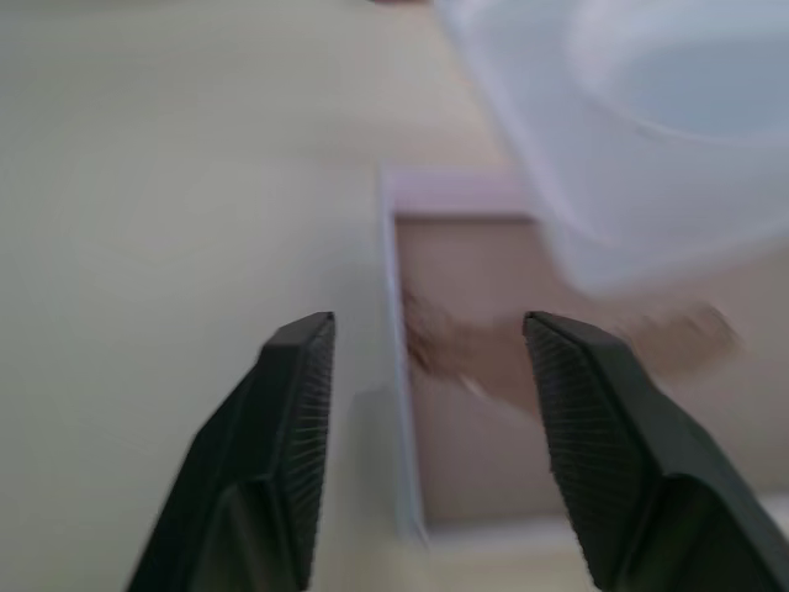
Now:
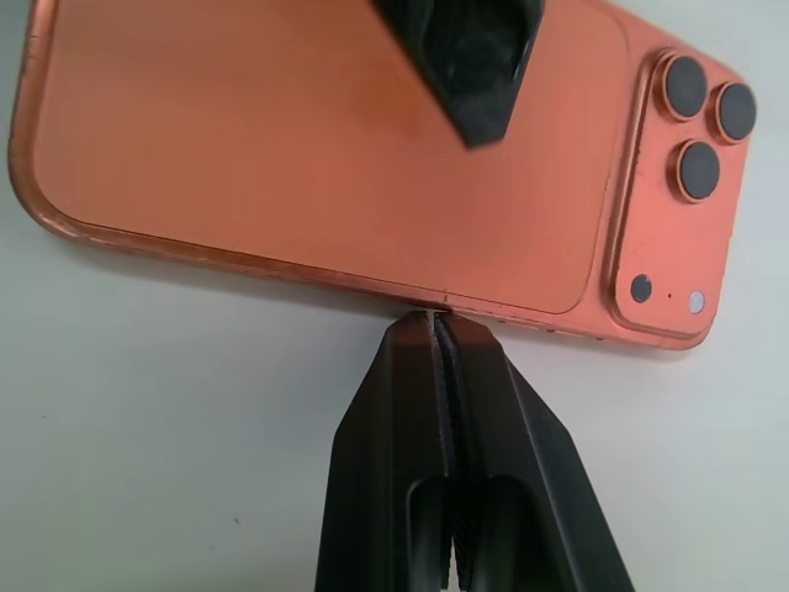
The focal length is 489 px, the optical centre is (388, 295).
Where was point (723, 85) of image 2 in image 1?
out of view
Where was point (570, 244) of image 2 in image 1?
out of view
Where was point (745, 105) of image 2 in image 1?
out of view
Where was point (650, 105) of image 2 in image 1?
out of view
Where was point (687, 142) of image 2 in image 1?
out of view
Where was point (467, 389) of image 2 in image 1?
on the gripper
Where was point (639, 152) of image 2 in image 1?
out of view
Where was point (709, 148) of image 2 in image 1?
out of view
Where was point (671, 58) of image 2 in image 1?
out of view
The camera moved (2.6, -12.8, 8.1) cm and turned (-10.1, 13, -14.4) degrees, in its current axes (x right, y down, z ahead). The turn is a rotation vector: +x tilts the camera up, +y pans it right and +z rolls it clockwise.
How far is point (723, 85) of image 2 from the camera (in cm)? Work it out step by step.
In image 1: out of view, so can't triangulate
Depth by eye: about 12.6 cm
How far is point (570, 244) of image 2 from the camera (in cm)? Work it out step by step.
In image 1: out of view, so can't triangulate
Depth by eye: about 10.9 cm
